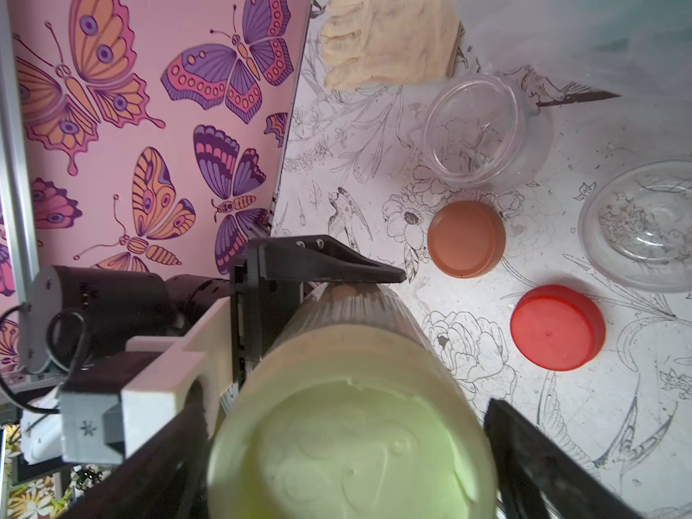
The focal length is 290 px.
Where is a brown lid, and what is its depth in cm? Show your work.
Location: (466, 235)
Opposite edges: (427, 239), (504, 239)
Apparent size = 504 − 427 = 77 px
True size ≈ 8.2 cm
Depth = focal length × true size / apparent size = 290 × 8.2 / 77 = 30.9 cm
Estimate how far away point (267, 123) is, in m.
0.632
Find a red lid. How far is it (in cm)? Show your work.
Location: (558, 325)
Opposite edges: (540, 365), (575, 291)
Apparent size = √((575 − 540)² + (365 − 291)²) = 82 px
True size ≈ 7.0 cm
Depth = focal length × true size / apparent size = 290 × 7.0 / 82 = 24.8 cm
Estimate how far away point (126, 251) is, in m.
0.565
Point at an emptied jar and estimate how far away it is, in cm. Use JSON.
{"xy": [486, 137], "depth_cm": 22.6}
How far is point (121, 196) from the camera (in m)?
0.520
